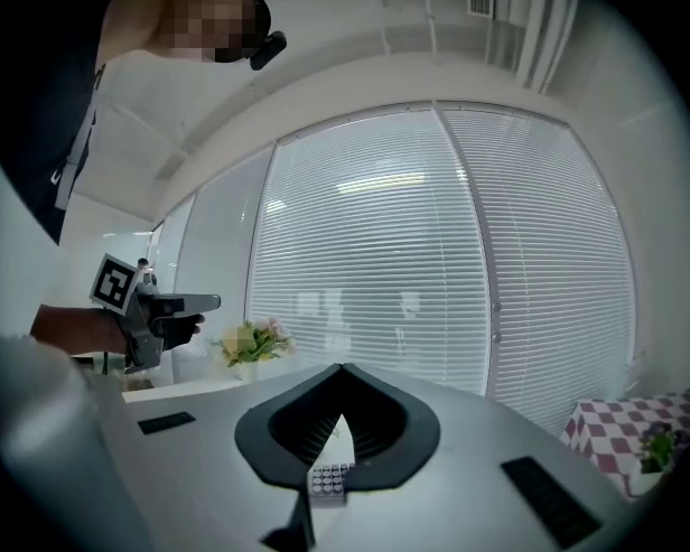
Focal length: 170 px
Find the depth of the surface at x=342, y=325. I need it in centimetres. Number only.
63.0
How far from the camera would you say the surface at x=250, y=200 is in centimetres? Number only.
94.7
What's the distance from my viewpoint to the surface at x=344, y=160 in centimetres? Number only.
77.7
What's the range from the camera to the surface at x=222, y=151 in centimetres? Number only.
133.2
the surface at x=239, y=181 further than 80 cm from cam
Yes.
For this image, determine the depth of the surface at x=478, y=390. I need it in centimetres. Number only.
42.8
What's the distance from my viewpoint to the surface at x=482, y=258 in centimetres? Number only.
50.7
